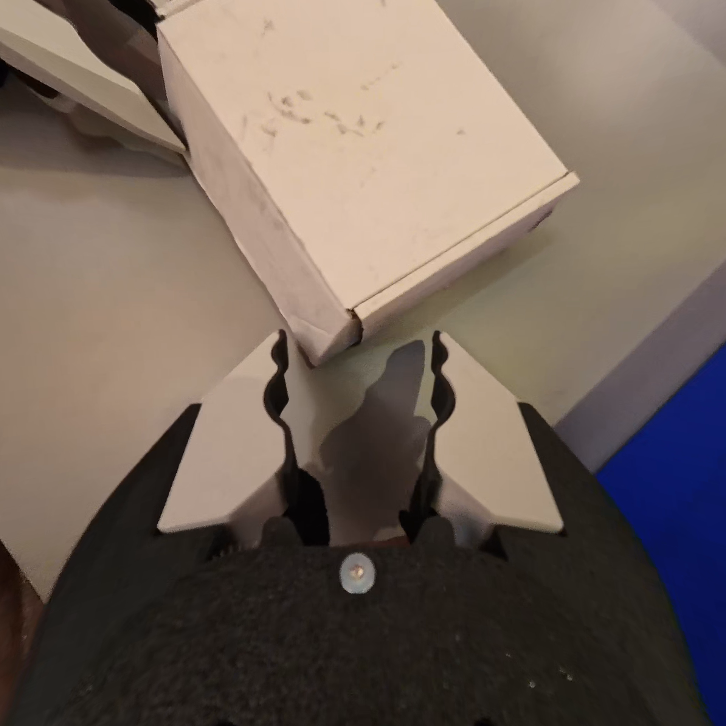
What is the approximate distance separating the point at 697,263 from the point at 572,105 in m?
0.118

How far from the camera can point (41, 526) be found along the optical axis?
152mm

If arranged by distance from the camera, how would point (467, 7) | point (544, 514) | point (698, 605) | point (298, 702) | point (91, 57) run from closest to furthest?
point (298, 702), point (544, 514), point (698, 605), point (91, 57), point (467, 7)

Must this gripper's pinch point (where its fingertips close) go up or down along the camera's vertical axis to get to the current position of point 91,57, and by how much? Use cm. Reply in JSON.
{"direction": "up", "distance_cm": 11.2}

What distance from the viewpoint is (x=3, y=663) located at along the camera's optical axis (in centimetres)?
17.6

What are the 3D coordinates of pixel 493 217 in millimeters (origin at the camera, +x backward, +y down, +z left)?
(-116, -56, -50)

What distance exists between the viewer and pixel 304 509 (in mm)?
155

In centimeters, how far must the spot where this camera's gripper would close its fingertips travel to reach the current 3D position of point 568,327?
11.6

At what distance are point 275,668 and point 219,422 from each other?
5.6cm

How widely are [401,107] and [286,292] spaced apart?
8.9 cm

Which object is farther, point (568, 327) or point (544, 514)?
point (568, 327)

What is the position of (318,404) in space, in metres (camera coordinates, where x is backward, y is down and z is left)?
(-0.162, 0.022, 0.023)

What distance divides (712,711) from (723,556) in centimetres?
4.0

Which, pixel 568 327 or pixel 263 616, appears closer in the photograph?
pixel 263 616

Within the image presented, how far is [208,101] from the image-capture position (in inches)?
4.69

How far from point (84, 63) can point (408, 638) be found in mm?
218

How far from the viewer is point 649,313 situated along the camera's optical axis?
0.170 m

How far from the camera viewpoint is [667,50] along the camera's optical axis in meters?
0.188

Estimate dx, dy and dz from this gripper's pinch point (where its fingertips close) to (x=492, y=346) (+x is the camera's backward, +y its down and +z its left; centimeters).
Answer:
(-1.4, 0.6, -7.2)

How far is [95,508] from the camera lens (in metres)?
0.154

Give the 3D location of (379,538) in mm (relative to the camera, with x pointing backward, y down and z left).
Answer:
(-154, 89, -9)

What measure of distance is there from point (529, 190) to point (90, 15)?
272mm

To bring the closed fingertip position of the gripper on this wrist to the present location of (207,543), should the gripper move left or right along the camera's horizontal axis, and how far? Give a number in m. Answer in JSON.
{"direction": "left", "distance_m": 0.028}

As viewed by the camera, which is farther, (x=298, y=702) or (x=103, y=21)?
(x=103, y=21)

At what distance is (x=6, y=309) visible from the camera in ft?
0.537

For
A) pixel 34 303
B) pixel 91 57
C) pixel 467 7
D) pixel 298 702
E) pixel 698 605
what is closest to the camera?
pixel 298 702

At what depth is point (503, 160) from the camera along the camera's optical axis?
12.0 cm
